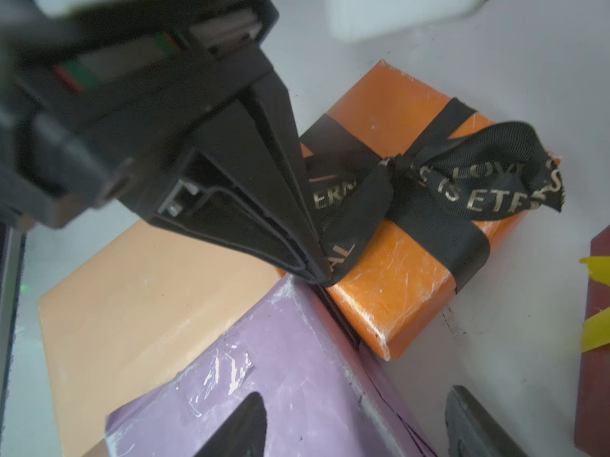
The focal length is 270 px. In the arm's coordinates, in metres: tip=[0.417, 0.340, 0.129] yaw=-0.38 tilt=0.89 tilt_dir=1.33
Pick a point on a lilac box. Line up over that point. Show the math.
Lilac box: pixel (308, 396)
Going straight down, the gripper lands at: (345, 394)
Offset right in the picture ≈ -0.019 m
Offset up in the picture ≈ -0.001 m
Picture right, in the arm's axes = (cos(yaw), sin(yaw)) = (cos(-0.38), sin(-0.38)) = (0.929, -0.371)
Picture up, in the arm's axes = (-sin(yaw), cos(yaw)) = (0.371, 0.929)
Move = offset right * picture right + offset up * picture up = -0.019 * (0.929, -0.371) + (-0.001) * (0.371, 0.929) = (-0.018, 0.006) m
Goal = tip + move = (0.417, 0.340) + (-0.018, 0.006) = (0.399, 0.346) m
Length of the move = sqrt((-0.018)^2 + 0.006^2) = 0.019 m
Lined up before moving (within 0.02 m)? 0.019 < 0.02, so yes
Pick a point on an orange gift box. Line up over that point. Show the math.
Orange gift box: pixel (392, 291)
Going straight down, the gripper lands at: (345, 394)
Offset right in the picture ≈ 0.026 m
Offset up in the picture ≈ 0.046 m
Picture right, in the arm's axes = (cos(yaw), sin(yaw)) = (cos(-0.38), sin(-0.38)) = (0.929, -0.371)
Picture up, in the arm's axes = (-sin(yaw), cos(yaw)) = (0.371, 0.929)
Move = offset right * picture right + offset up * picture up = 0.026 * (0.929, -0.371) + 0.046 * (0.371, 0.929) = (0.041, 0.033) m
Goal = tip + move = (0.417, 0.340) + (0.041, 0.033) = (0.458, 0.373) m
Length of the move = sqrt(0.041^2 + 0.033^2) = 0.053 m
Lined up before moving (within 0.02 m)? 0.053 >= 0.02, so no
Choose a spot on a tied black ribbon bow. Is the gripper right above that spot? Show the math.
Tied black ribbon bow: pixel (455, 182)
Going straight down, the gripper lands at: (345, 394)
Offset right in the picture ≈ 0.063 m
Offset up in the picture ≈ 0.096 m
Picture right, in the arm's axes = (cos(yaw), sin(yaw)) = (cos(-0.38), sin(-0.38)) = (0.929, -0.371)
Picture up, in the arm's axes = (-sin(yaw), cos(yaw)) = (0.371, 0.929)
Move = offset right * picture right + offset up * picture up = 0.063 * (0.929, -0.371) + 0.096 * (0.371, 0.929) = (0.094, 0.066) m
Goal = tip + move = (0.417, 0.340) + (0.094, 0.066) = (0.511, 0.406) m
Length of the move = sqrt(0.094^2 + 0.066^2) = 0.115 m
Lined up (within 0.02 m)? 0.115 >= 0.02, so no
